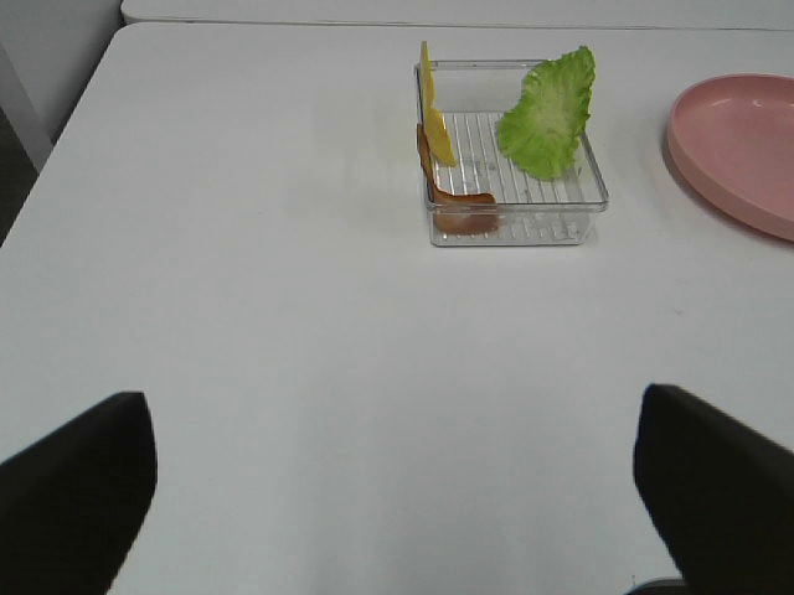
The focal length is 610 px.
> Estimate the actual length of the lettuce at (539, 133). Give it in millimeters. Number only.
98
